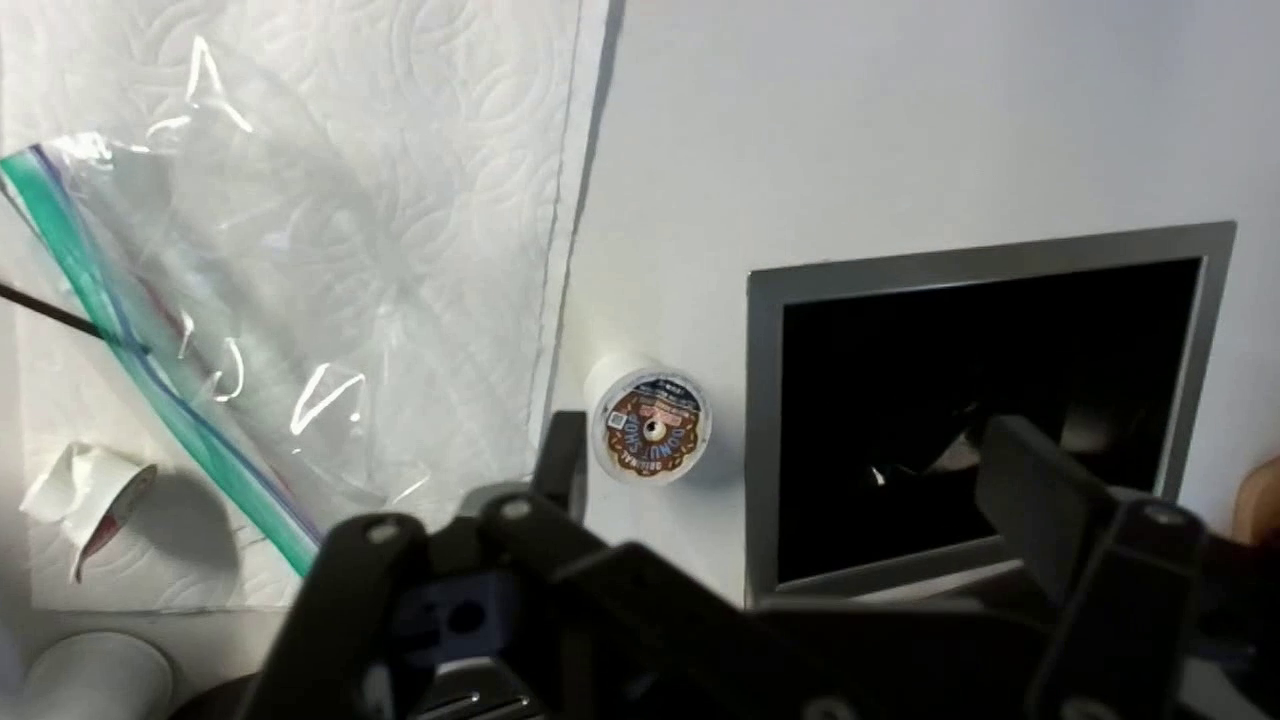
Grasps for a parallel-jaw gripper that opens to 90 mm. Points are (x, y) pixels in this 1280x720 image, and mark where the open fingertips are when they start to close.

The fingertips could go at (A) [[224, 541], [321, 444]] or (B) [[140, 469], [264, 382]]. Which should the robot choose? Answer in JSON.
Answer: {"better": "A", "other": "blocked"}

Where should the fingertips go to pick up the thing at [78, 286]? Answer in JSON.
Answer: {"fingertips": [[204, 492], [281, 437]]}

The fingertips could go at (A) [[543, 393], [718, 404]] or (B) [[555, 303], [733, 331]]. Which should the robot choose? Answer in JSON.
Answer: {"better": "A", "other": "slips"}

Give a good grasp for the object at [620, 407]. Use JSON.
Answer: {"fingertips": [[566, 455], [698, 352]]}

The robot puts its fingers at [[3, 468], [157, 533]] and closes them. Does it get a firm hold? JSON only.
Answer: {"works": true}

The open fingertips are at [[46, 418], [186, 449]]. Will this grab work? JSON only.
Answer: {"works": false, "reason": "slips"}

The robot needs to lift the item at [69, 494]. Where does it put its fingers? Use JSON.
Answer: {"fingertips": [[20, 446], [166, 521]]}

